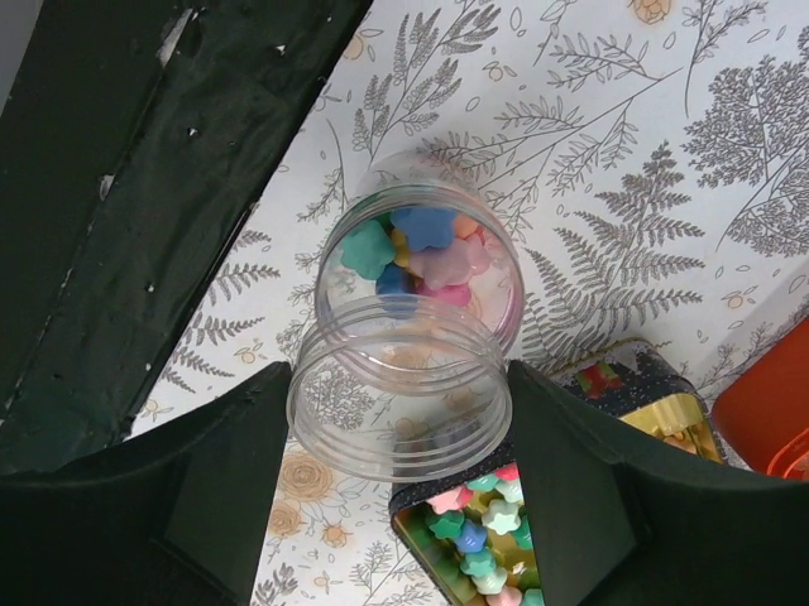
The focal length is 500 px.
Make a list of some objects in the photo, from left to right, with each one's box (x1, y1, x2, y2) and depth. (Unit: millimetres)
- colorful star candy: [391, 207, 456, 252]; 185 mm
- colorful star candy: [427, 486, 474, 515]; 293 mm
- colorful star candy: [427, 511, 465, 539]; 309 mm
- colorful star candy: [453, 215, 480, 239]; 188 mm
- colorful star candy: [454, 520, 488, 553]; 317 mm
- colorful star candy: [460, 547, 497, 577]; 321 mm
- colorful star candy: [466, 473, 501, 492]; 299 mm
- colorful star candy: [471, 567, 508, 596]; 331 mm
- colorful star candy: [482, 499, 521, 535]; 306 mm
- orange plastic container: [712, 321, 809, 480]; 263 mm

